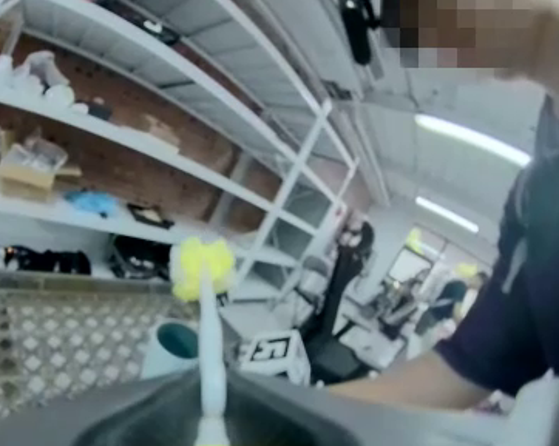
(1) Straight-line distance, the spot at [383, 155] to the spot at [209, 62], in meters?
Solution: 3.596
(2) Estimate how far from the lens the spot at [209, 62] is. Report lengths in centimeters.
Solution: 155.6
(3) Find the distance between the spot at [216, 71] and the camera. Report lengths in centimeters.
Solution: 164.4
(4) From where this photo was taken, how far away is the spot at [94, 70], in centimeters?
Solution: 99.7
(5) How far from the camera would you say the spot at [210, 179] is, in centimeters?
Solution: 128.0
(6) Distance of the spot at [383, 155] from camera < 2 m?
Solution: No.
